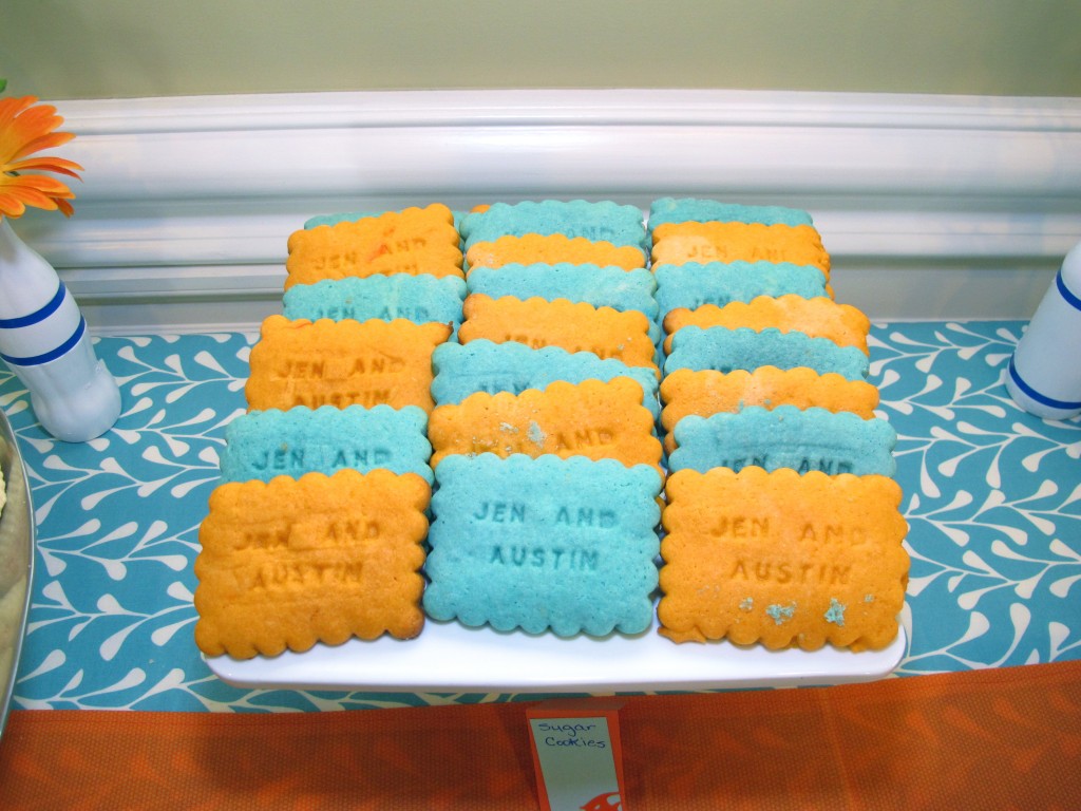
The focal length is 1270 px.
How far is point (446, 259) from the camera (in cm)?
47.8
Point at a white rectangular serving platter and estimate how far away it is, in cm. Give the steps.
Location: (552, 664)
Opposite edges: (212, 664), (904, 654)
Apparent size = sqrt((904 - 212)^2 + (664 - 654)^2) = 692 px
Real size: about 21.0 cm
Depth = focal length * real size / apparent size = 1270 * 21.0 / 692 = 38.5 cm
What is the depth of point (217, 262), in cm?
56.1
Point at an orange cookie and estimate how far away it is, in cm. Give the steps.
Location: (782, 558)
Opposite edges: (662, 553), (908, 562)
Apparent size = sqrt((908 - 662)^2 + (562 - 553)^2) = 246 px
Real size: about 7.7 cm
Depth = focal length * real size / apparent size = 1270 * 7.7 / 246 = 39.8 cm
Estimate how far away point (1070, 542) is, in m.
0.516
